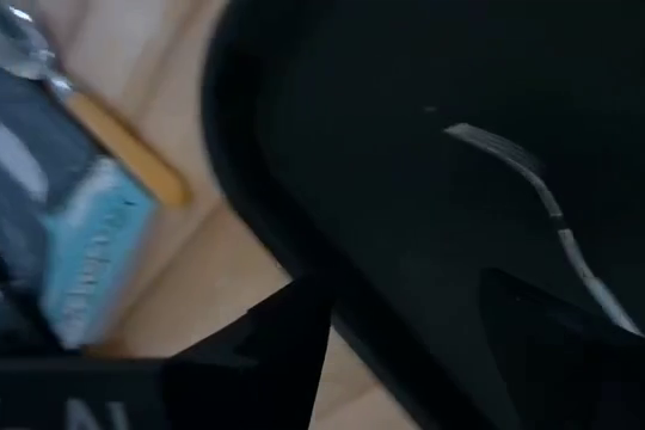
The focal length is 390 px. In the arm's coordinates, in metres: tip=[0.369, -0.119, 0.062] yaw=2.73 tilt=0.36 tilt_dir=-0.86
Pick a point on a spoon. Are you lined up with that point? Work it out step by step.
Spoon: at (123, 143)
Where the gripper would land: (447, 233)
Error right in the image: about -0.190 m
Error up in the image: about 0.041 m
Image right, in the arm's axes = (cos(yaw), sin(yaw)) = (cos(2.73), sin(2.73)) = (-0.916, 0.400)
Image up, in the arm's axes = (-sin(yaw), cos(yaw)) = (-0.400, -0.916)
Move = error right * image right + error up * image up = -0.190 * (-0.916, 0.400) + 0.041 * (-0.400, -0.916) = (0.158, -0.114) m
Goal = tip + move = (0.369, -0.119) + (0.158, -0.114) = (0.527, -0.233) m
Distance to move = sqrt(0.158^2 + (-0.114)^2) = 0.195 m
Lined up (within 0.02 m)? 0.195 >= 0.02, so no
